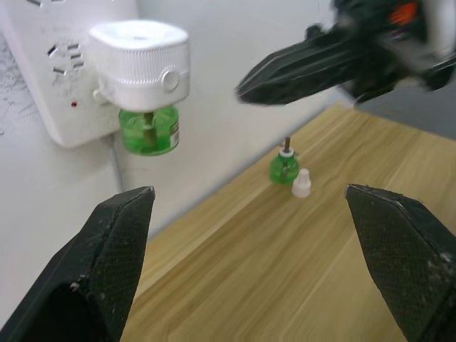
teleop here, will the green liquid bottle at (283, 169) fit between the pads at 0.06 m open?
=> Yep.
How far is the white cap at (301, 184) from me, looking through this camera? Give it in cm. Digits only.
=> 42.7
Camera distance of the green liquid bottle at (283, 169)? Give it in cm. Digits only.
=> 43.6
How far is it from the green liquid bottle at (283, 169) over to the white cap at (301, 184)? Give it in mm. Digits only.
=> 36
